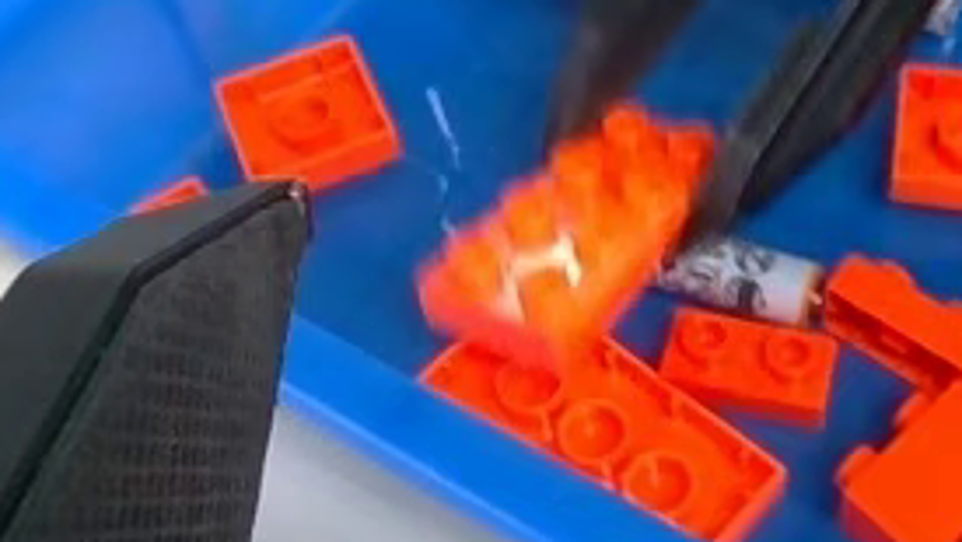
Query: Please estimate the real-world length of the brick, taking its longest visible dimension. Tell me briefly.
Result: close to 5.4 cm
Query: How wide does the hand have to open to take the brick? Tell me briefly.
Result: Best guess: 2.9 cm.
Query: What depth would a depth sensor at the camera report for the battery? Tell me briefly.
Result: 25.0 cm.
